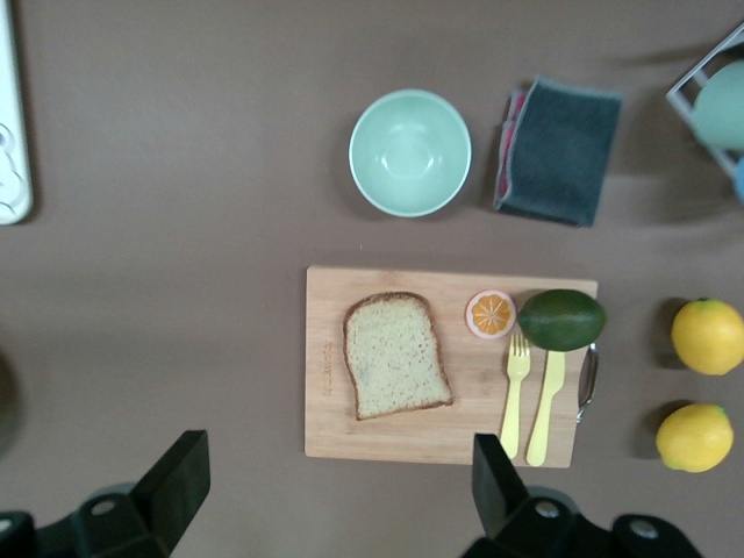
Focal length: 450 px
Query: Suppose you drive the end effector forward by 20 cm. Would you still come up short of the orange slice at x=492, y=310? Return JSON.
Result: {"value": true}
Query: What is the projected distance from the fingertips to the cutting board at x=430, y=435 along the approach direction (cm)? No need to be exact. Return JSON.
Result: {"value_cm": 36}
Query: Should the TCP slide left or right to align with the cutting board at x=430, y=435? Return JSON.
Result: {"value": "right"}
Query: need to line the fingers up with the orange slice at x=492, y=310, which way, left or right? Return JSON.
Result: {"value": "right"}
